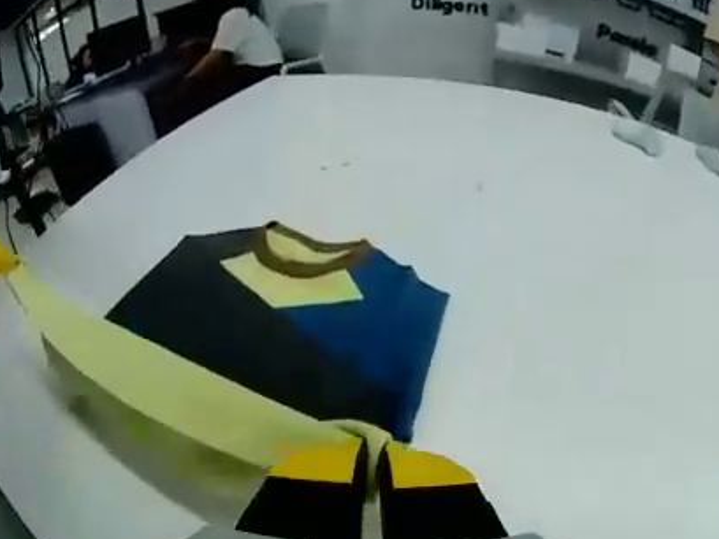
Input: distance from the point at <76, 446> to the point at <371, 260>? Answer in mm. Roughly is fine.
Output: 351 millimeters
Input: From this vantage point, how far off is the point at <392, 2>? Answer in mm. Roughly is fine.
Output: 2072 millimeters
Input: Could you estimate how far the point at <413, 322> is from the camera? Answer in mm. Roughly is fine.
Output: 322 millimeters
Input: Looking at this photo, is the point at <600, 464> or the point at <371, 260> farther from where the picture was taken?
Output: the point at <371, 260>
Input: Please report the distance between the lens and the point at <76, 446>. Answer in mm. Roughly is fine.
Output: 234 millimeters
